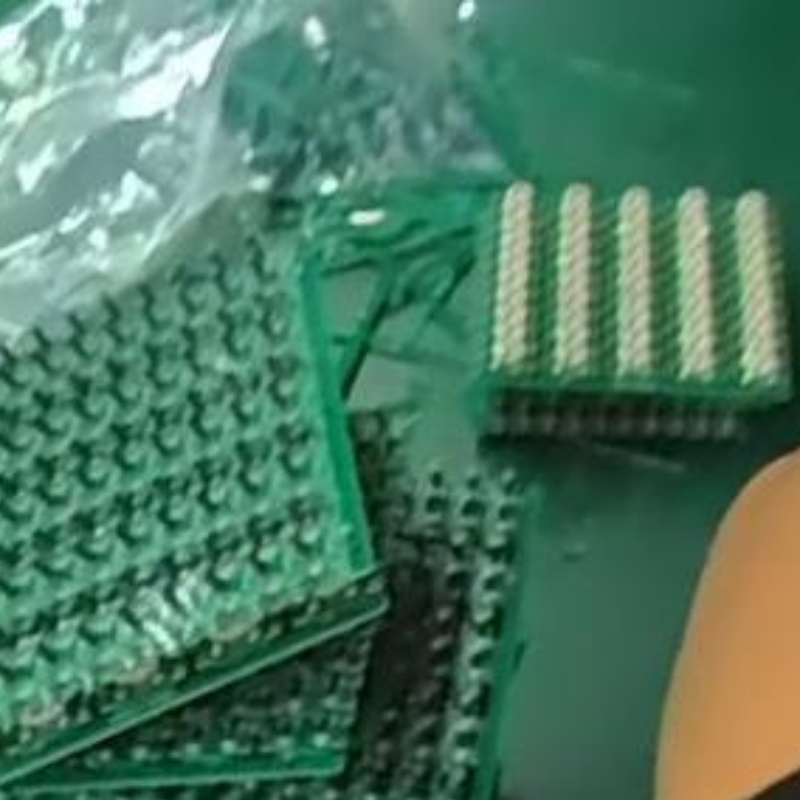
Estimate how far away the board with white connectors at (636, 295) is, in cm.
50.3
